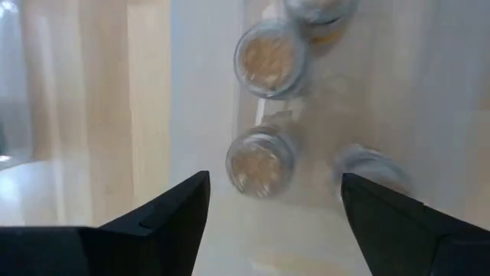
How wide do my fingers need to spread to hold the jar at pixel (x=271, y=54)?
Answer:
Around 3.5 cm
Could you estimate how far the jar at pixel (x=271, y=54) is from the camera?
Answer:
Around 11.5 cm
